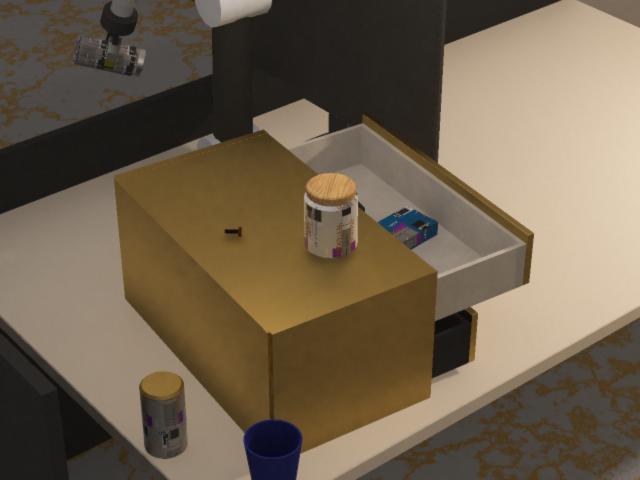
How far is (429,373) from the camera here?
2243 millimetres

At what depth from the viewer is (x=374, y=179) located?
2.569 meters

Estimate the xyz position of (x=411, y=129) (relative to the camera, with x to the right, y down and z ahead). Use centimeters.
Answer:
(16.7, -20.1, 261.2)

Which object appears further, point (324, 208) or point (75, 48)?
point (75, 48)

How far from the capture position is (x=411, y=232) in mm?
2378

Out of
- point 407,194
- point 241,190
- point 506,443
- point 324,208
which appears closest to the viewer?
point 324,208

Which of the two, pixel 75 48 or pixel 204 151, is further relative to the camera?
pixel 75 48

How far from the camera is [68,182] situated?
2788 millimetres

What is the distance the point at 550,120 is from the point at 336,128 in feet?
1.635

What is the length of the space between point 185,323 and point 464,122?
976mm

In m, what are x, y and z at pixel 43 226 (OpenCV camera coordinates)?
(-0.517, -0.025, 2.683)

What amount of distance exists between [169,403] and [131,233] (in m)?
0.379

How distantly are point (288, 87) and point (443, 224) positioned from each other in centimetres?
59.0

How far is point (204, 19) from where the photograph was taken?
2506 mm

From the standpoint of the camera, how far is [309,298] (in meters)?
2.080

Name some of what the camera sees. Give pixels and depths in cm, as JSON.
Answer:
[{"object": "can", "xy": [163, 414], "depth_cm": 210.2}]

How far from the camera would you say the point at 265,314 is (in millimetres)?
2048

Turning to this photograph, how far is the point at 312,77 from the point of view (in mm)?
2799
